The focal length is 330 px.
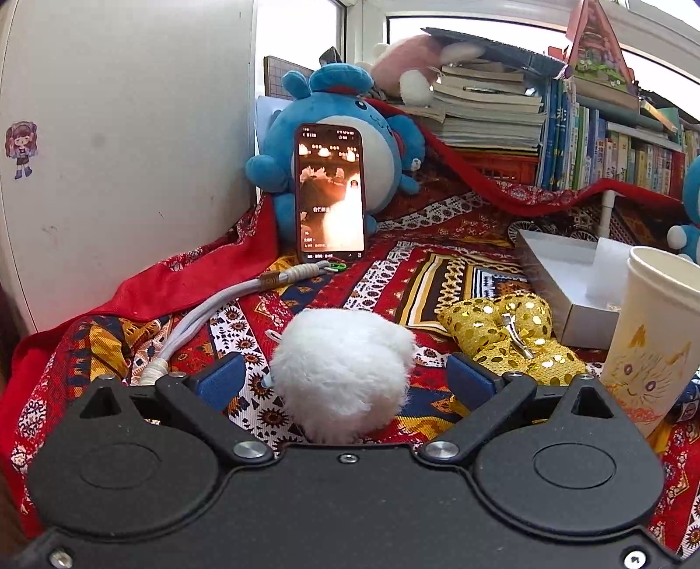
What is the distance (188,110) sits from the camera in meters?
0.272

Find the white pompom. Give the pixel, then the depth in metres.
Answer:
[344,366], 0.141 metres

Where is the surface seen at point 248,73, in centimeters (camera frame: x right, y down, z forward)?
(-12.6, -25.7, 34.3)

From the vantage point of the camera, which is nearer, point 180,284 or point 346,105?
point 180,284

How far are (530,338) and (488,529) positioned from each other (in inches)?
6.27

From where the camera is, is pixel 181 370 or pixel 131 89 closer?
pixel 181 370

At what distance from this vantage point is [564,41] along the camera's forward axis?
1.543 ft

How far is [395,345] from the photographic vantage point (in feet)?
0.555

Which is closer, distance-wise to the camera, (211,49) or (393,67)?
(211,49)

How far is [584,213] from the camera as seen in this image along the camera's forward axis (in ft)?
1.515

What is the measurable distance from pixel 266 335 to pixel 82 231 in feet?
0.562

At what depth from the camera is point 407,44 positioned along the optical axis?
1.497 ft

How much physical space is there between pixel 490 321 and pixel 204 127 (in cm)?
32.9

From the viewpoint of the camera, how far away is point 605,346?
0.190 meters

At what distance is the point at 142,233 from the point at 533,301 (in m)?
0.322

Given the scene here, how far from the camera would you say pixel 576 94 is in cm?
41.6

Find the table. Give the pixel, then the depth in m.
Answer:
[438, 245], 0.423 m

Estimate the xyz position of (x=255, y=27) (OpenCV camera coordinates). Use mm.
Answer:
(-122, -326, 324)

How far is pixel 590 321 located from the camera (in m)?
0.190
